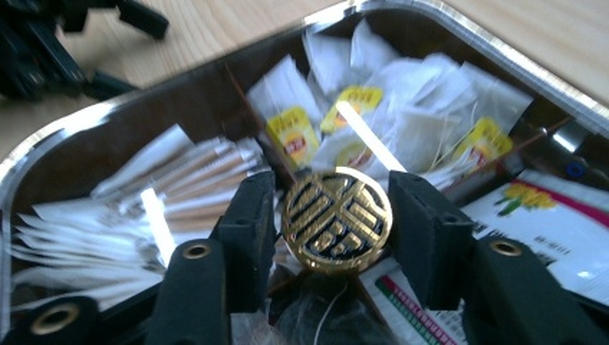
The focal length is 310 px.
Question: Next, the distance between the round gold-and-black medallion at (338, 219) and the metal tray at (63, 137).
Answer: A string stretched from the round gold-and-black medallion to the metal tray would measure 6.1 in.

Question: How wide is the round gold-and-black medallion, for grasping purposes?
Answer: From the image, the width of the round gold-and-black medallion is estimated at 1.2 in.

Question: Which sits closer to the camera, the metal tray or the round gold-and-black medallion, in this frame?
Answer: Weighing the metal tray against the round gold-and-black medallion for camera distance, the nearer is the round gold-and-black medallion.

